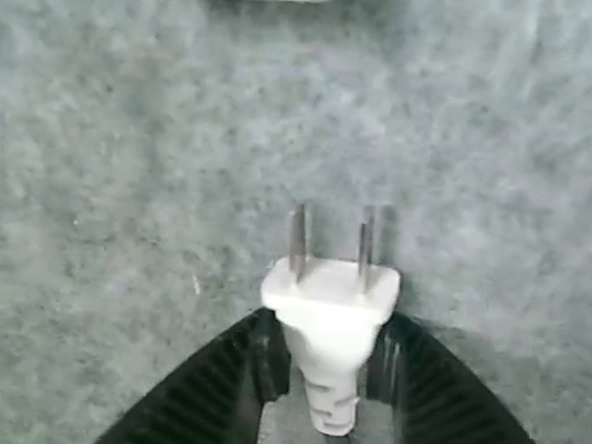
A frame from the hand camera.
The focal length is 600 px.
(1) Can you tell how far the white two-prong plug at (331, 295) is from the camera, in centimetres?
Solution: 10.9
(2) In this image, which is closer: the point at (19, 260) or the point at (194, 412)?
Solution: point at (194, 412)
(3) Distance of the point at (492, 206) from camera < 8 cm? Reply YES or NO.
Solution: NO
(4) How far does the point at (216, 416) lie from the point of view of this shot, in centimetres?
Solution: 9.5
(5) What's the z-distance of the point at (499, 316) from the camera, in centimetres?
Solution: 11.3
